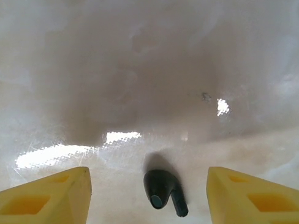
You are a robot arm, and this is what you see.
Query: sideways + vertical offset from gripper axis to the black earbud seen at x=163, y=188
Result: right by 6 mm / down by 12 mm
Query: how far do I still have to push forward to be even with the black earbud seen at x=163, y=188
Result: 6 mm
